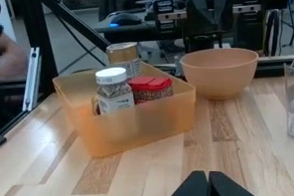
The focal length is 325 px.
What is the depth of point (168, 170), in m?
0.423
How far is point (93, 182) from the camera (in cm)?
41.4
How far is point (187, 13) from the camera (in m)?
0.525
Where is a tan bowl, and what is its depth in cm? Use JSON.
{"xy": [220, 70], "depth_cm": 56.7}
